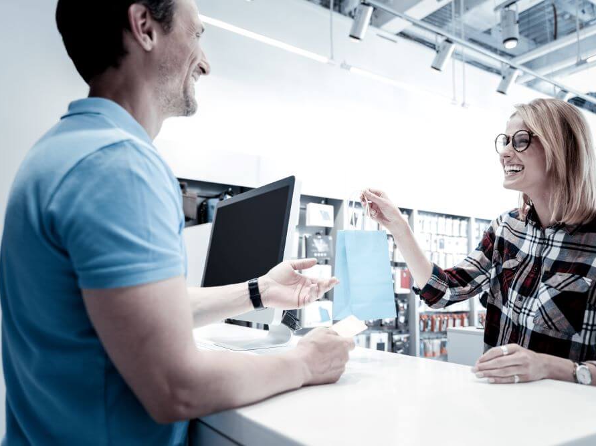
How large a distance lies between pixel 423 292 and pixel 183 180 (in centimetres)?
289

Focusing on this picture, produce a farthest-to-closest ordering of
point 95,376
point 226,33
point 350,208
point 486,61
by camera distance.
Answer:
point 486,61 > point 226,33 > point 350,208 > point 95,376

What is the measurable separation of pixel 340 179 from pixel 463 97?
3.10 m

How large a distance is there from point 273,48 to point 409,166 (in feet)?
8.15

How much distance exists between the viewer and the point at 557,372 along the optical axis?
1024mm

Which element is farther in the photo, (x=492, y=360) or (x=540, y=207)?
(x=540, y=207)

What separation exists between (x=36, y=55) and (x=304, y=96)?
2.78 m

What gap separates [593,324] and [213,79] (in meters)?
4.23

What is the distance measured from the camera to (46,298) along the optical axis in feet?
2.15

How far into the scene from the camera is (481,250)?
5.56ft

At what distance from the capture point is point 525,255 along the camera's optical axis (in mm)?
1484

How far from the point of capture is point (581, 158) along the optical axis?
1442 millimetres

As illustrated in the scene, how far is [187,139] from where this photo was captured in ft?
14.4

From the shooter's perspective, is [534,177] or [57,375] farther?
[534,177]

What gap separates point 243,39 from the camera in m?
4.83

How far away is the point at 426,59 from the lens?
20.9 feet

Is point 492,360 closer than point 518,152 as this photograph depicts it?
Yes

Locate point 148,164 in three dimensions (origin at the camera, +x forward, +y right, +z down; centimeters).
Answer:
(67, -23, -9)

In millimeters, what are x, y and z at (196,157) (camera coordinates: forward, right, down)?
(3968, -930, -605)

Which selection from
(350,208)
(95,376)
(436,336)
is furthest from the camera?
(436,336)

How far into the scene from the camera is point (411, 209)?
541 cm

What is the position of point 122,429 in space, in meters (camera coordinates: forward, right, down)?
(0.67, -0.27, 0.32)

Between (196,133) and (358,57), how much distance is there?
2.58m
